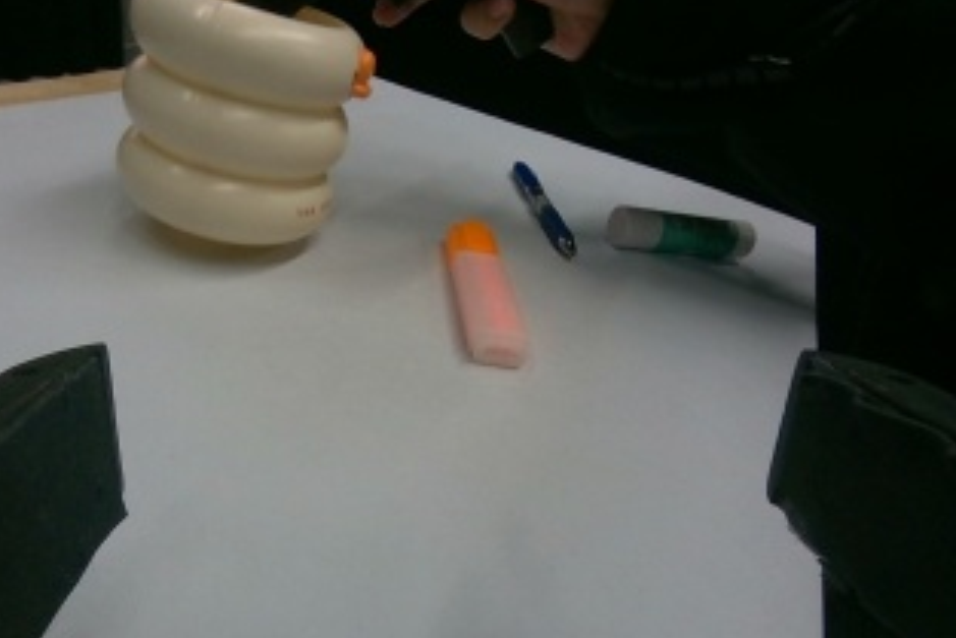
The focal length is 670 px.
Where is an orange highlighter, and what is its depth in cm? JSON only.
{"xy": [484, 294], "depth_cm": 30.7}
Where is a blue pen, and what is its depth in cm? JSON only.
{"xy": [542, 209], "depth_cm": 43.5}
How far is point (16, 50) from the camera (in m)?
2.215
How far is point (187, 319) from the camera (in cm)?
27.5
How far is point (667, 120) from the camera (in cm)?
33.7
